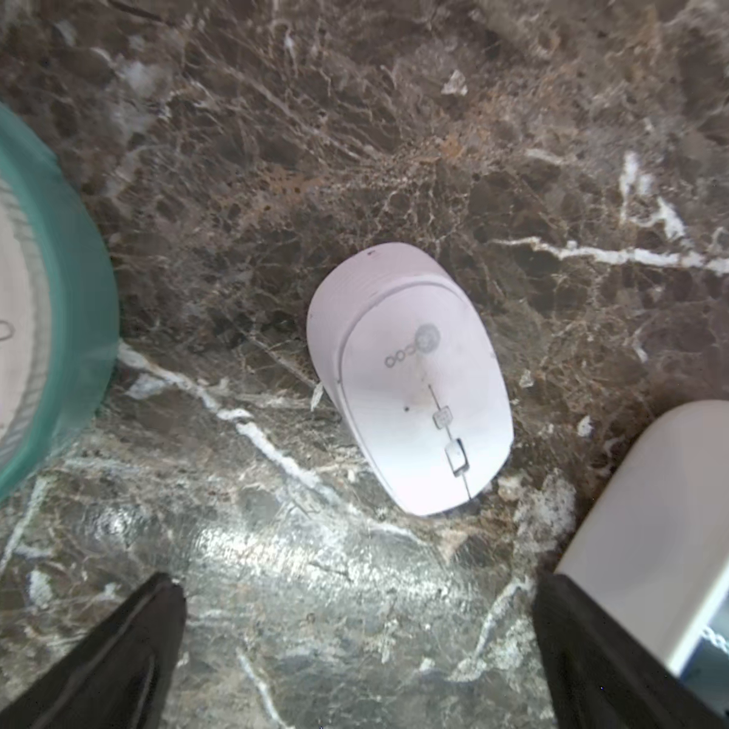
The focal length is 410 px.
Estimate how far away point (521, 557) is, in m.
0.186
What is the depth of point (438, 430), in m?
0.141
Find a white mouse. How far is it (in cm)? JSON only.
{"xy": [398, 340], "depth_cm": 13.1}
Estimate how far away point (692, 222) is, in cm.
18.4
